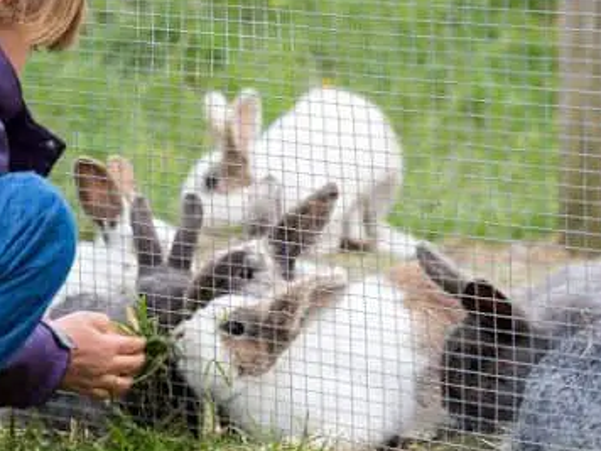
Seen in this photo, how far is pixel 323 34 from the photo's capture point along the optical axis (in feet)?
29.3

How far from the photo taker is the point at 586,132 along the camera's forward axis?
1063 cm

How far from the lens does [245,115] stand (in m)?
11.8

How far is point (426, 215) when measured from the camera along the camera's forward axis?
10367 mm

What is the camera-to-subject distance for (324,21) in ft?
39.1

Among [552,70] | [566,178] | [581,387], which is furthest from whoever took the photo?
[552,70]

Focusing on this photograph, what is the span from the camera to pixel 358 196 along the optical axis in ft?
34.7

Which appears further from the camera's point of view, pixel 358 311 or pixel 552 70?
pixel 552 70

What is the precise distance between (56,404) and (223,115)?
2530 mm

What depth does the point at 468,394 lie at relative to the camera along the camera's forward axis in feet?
26.1

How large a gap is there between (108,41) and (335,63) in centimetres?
148

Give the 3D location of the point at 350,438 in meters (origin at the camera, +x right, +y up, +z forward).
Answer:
(0.09, -0.40, 7.97)

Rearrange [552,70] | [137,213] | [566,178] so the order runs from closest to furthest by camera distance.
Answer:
[137,213], [566,178], [552,70]

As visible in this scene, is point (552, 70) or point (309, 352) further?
point (552, 70)

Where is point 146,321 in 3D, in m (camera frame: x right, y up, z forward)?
(-0.30, -0.19, 8.07)

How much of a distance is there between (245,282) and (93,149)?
69 cm

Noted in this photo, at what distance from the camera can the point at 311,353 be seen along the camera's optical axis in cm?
824

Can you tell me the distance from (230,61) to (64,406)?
1.13 meters

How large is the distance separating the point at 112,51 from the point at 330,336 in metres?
1.14

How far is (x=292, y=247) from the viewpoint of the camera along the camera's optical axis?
8.86m

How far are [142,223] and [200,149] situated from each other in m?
1.59

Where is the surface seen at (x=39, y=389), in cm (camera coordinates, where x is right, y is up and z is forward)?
(-45, -29, 731)
